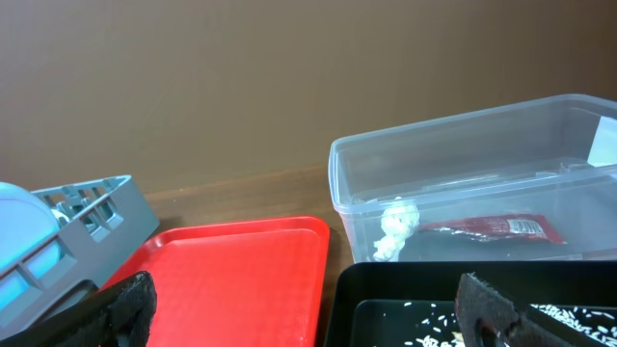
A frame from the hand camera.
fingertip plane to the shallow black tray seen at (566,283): 12.3 cm
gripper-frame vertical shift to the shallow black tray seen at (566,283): down by 11.7 cm
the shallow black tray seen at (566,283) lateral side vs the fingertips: right
